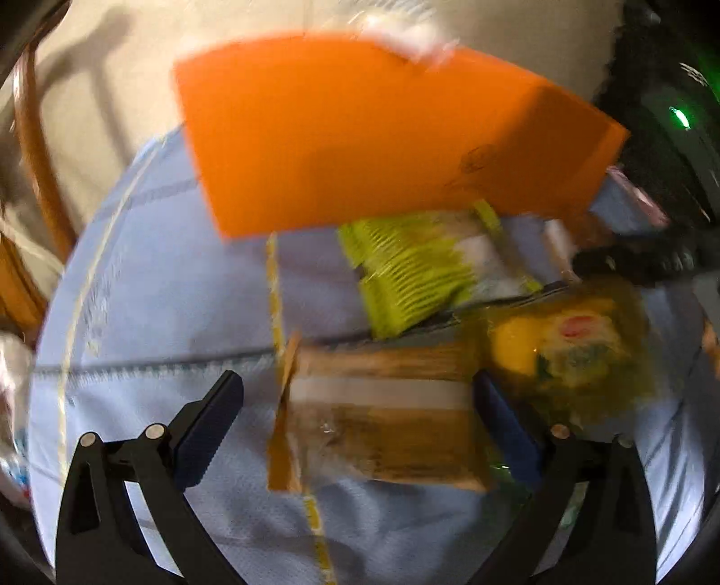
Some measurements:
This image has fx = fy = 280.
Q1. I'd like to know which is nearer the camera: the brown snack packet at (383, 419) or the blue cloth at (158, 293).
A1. the brown snack packet

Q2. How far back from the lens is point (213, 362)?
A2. approx. 11.0 centimeters

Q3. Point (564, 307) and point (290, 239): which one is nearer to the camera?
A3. point (564, 307)

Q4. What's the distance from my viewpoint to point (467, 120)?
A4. approx. 11.2 centimeters

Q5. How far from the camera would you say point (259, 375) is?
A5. approx. 10.9 centimeters

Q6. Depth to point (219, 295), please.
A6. approx. 13.0 centimeters

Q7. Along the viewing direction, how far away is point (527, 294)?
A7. approx. 12.4 centimeters

